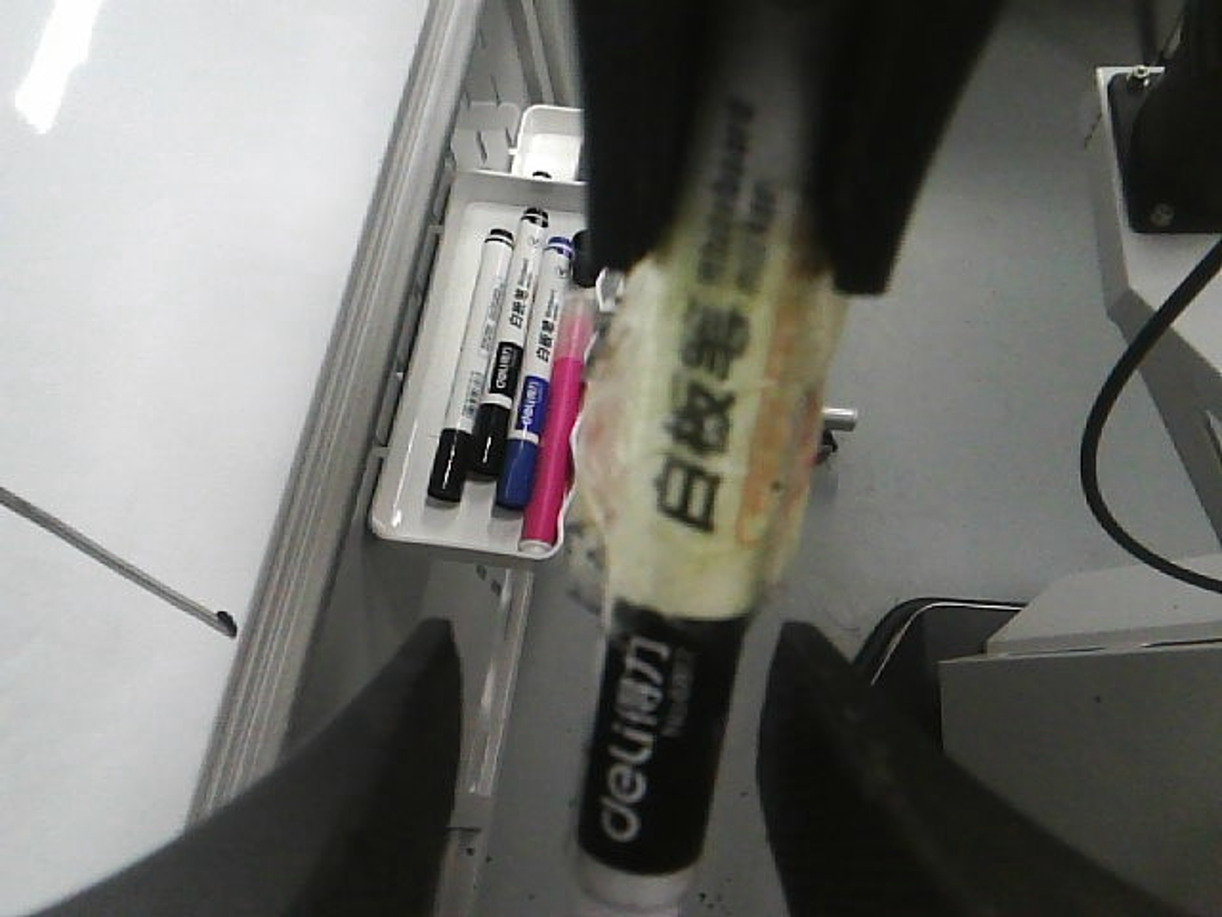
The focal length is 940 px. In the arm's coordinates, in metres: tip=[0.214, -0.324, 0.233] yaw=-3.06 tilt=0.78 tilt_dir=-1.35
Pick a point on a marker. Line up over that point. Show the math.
Marker: pixel (451, 459)
Going straight down, the gripper lands at: (609, 688)
Gap right in the image ≈ -0.105 m
Gap up in the image ≈ 0.140 m
Image right, in the arm's axes = (cos(yaw), sin(yaw)) = (cos(-3.06), sin(-3.06)) = (-0.997, -0.082)
Image up, in the arm's axes = (-sin(yaw), cos(yaw)) = (0.082, -0.997)
Move = gap right · image right + gap up · image up = -0.105 · (-0.997, -0.082) + 0.140 · (0.082, -0.997) = (0.116, -0.131) m
Target = tip + move = (0.214, -0.324) + (0.116, -0.131) = (0.330, -0.455) m
Length of the move = √(0.116² + (-0.131)²) = 0.175 m
Already lined up (within 0.02 m)? 0.175 ≥ 0.02, so no
